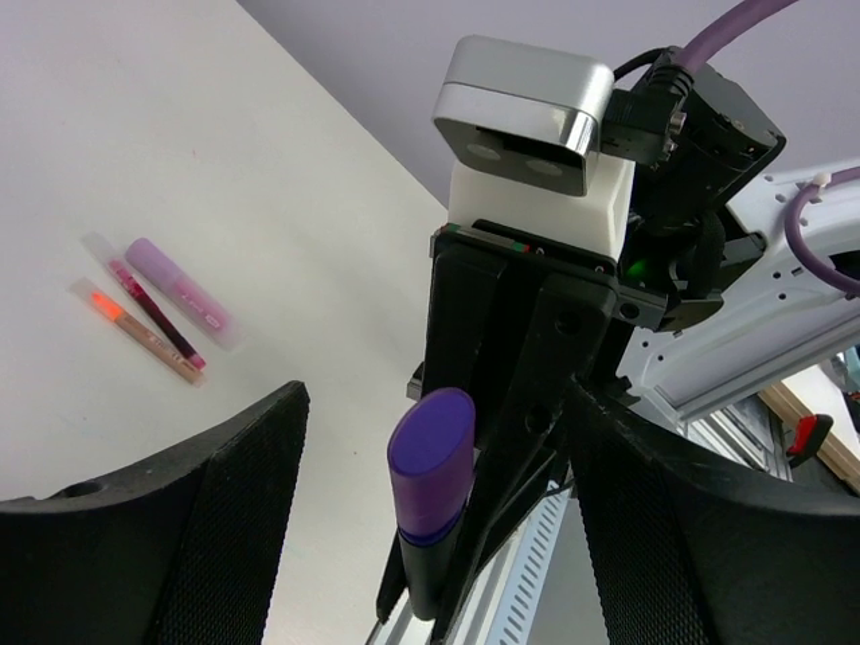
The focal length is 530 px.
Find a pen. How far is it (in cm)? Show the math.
Pixel: (100, 247)
Edge pixels: (89, 235), (204, 365)
Apparent size = sqrt((204 - 89)**2 + (365 - 235)**2) = 174 px
Actual size ~ 14.4 cm
Distance from the camera = focal length * actual size / apparent size = 530 * 14.4 / 174 = 43.9 cm
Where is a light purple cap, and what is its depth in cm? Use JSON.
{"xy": [432, 446], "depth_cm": 11.4}
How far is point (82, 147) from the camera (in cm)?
46.7
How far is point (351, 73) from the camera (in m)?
0.80
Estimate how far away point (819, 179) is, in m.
0.31
